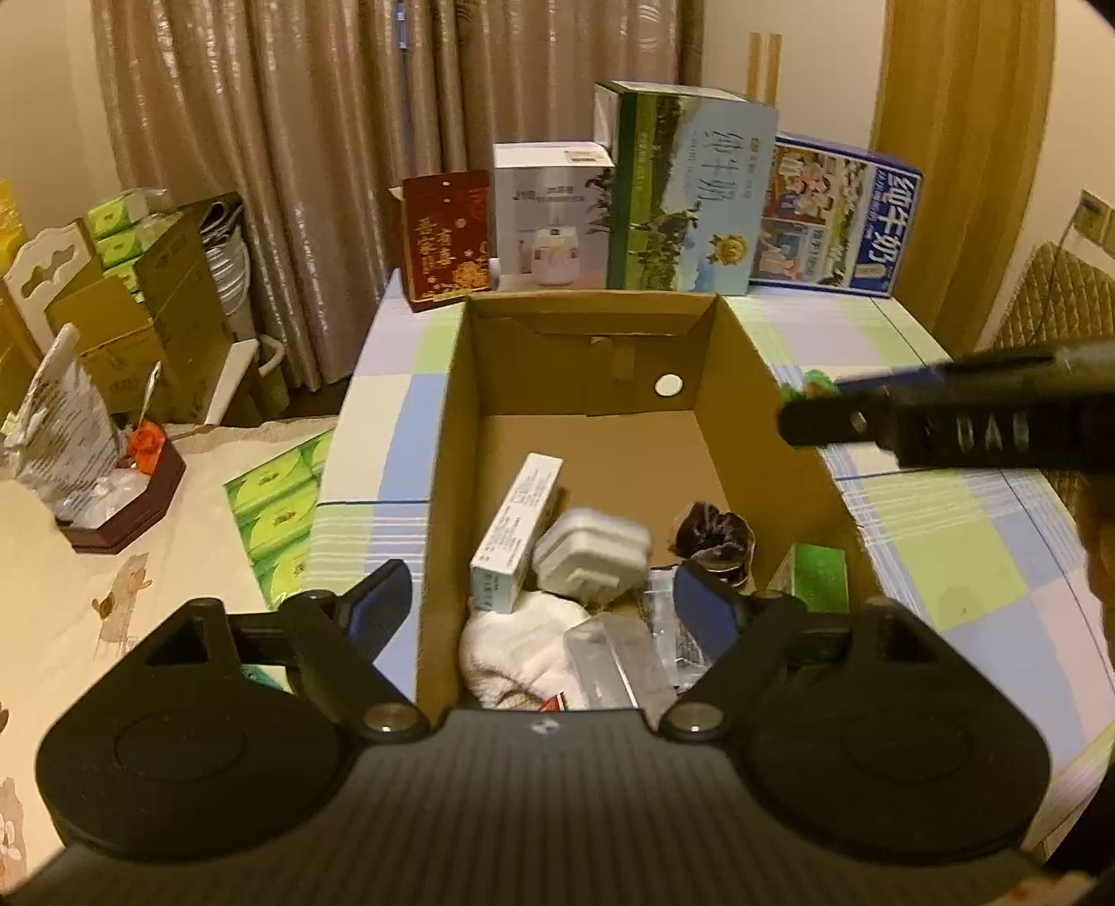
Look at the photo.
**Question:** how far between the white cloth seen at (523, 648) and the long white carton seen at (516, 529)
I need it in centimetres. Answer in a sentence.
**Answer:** In the real scene, the white cloth seen at (523, 648) and the long white carton seen at (516, 529) are separated by 7.8 centimetres, point to point.

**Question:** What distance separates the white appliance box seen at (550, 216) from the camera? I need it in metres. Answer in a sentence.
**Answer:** The camera is separated from the white appliance box seen at (550, 216) by 0.575 metres.

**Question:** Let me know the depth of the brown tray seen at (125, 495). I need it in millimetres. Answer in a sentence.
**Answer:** Along the camera's viewing axis, the brown tray seen at (125, 495) is 685 millimetres out.

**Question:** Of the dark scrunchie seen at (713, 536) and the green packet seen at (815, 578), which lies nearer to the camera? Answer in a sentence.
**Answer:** Between the dark scrunchie seen at (713, 536) and the green packet seen at (815, 578), the one closer to the camera is the green packet.

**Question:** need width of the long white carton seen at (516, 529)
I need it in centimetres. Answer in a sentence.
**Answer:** The physical width of the long white carton seen at (516, 529) comes out to 3.1 centimetres.

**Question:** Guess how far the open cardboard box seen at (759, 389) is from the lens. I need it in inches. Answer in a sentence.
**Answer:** The estimated depth of the open cardboard box seen at (759, 389) from the camera is 13.8 inches.

